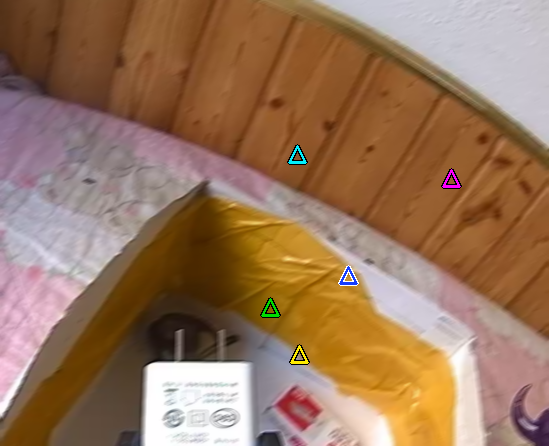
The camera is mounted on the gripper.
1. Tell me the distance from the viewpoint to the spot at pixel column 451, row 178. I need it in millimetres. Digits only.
555
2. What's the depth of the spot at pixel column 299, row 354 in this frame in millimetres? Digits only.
358
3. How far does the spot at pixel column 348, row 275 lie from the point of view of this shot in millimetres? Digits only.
311
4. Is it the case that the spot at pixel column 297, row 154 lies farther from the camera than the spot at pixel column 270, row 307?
Yes.
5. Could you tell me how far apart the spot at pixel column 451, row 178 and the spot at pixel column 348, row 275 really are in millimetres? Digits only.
316
